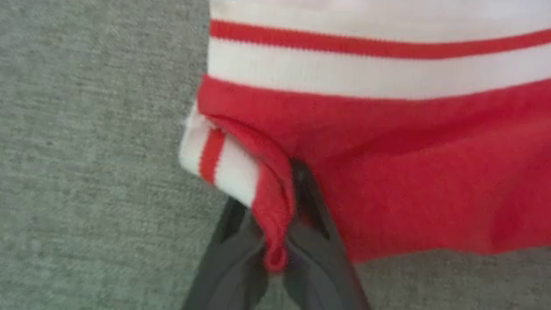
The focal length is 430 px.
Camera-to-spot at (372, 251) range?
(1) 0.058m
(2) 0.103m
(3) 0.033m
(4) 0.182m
(2)

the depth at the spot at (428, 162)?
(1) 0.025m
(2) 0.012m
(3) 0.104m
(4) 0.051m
(3)

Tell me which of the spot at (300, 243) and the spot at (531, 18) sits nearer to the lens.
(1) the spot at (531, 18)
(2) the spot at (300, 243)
(2)

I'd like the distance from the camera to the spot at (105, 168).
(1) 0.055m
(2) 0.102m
(2)

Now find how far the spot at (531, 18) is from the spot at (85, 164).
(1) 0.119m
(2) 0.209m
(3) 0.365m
(1)

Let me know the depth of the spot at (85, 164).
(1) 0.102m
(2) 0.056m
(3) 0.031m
(1)

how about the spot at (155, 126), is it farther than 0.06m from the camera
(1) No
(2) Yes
(2)

